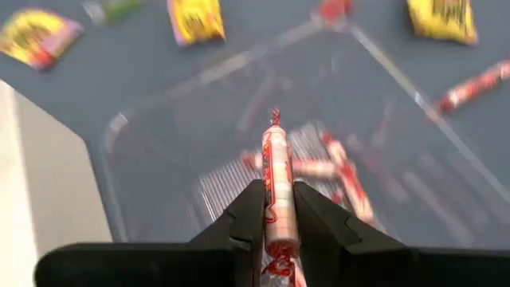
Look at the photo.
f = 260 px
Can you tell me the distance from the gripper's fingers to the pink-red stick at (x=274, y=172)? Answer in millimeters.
9 millimetres.

